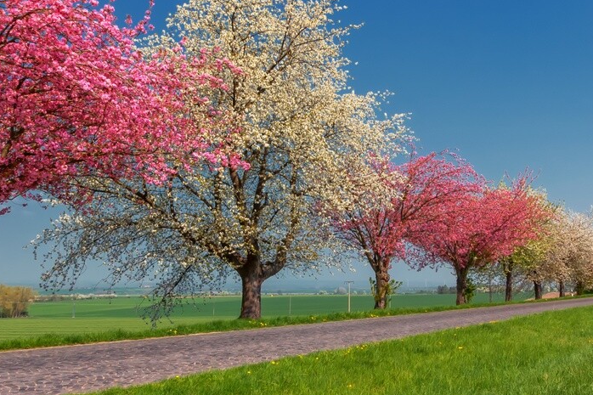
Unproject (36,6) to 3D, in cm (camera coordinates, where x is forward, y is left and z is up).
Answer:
(1495, 683, 510)

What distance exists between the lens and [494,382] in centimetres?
755

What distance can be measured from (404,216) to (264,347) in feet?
80.3

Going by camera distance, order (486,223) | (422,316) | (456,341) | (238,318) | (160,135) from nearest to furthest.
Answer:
1. (456,341)
2. (160,135)
3. (238,318)
4. (422,316)
5. (486,223)

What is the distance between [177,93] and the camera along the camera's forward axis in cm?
2010

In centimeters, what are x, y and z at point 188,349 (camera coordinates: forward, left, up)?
(1408, 270, -391)

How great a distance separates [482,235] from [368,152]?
21400 millimetres

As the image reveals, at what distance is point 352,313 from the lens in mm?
27840

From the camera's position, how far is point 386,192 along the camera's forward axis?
27301 mm

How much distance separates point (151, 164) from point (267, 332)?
277 inches

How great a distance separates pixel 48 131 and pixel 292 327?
439 inches

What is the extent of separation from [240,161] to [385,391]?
552 inches

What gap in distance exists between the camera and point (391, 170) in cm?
2895

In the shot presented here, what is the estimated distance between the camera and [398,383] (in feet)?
25.4

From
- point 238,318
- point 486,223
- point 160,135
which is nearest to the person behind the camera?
point 160,135

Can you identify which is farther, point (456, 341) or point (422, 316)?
point (422, 316)

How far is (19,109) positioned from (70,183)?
149 inches

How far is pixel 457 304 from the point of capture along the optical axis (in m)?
41.6

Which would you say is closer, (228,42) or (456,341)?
(456,341)

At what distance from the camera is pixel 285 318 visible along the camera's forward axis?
2472 cm

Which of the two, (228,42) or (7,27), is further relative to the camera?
(228,42)

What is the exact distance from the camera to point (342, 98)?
86.5 ft

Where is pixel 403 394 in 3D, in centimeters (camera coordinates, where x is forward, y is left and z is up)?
(679, -142, -254)
